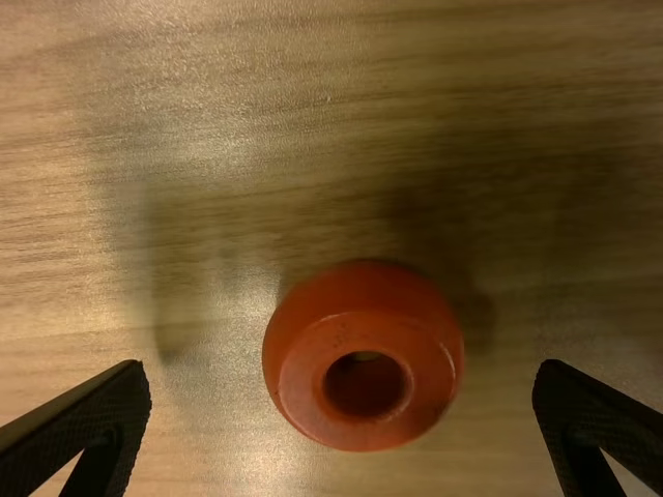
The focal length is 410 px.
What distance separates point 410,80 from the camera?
77 mm

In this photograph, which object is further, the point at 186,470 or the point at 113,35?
the point at 186,470

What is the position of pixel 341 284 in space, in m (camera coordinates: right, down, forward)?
(0.001, 0.008, 0.084)

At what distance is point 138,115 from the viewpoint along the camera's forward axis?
79 mm

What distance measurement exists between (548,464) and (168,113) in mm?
138

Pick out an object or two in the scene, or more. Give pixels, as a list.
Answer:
- orange ring [363, 326]

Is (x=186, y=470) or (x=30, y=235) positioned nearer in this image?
(x=30, y=235)

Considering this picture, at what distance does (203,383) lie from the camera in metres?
0.11

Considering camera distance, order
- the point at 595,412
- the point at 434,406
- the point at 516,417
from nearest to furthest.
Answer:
the point at 595,412 → the point at 434,406 → the point at 516,417

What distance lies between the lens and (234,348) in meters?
0.10

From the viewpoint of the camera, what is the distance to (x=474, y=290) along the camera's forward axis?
0.10 m

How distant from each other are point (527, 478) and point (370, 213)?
3.89 inches

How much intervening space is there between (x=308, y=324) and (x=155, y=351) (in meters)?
0.05

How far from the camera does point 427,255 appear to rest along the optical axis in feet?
0.30

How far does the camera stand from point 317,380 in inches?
3.26

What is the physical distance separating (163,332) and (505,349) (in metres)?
0.09

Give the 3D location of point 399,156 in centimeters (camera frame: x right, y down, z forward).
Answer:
(1.3, -1.8, 8.3)

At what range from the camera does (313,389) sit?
0.08m
